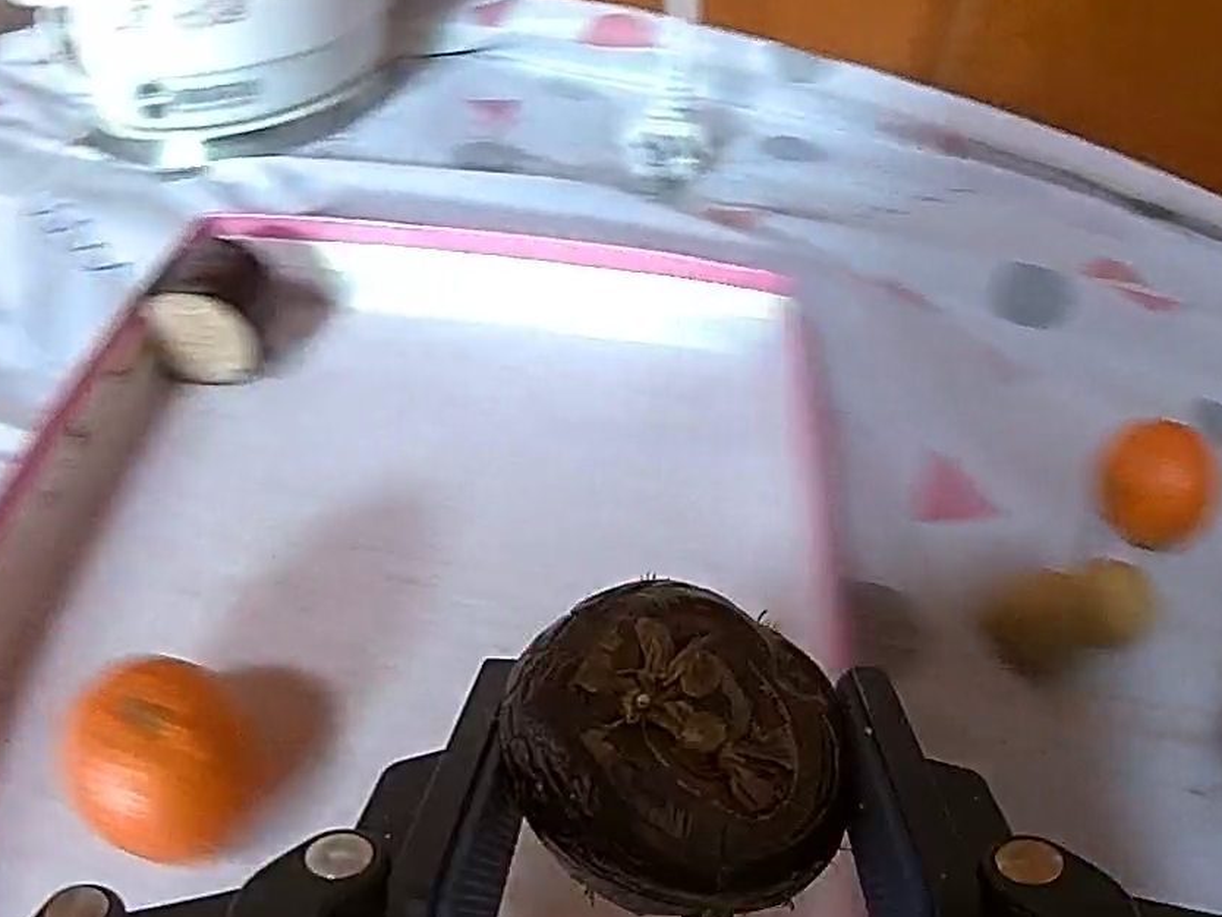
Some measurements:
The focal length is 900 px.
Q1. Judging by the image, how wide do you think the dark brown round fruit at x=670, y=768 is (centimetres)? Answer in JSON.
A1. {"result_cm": 4}

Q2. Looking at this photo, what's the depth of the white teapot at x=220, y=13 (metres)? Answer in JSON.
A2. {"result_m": 0.29}

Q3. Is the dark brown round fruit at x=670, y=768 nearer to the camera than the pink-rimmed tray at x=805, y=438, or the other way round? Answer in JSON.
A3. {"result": "dark brown round fruit"}

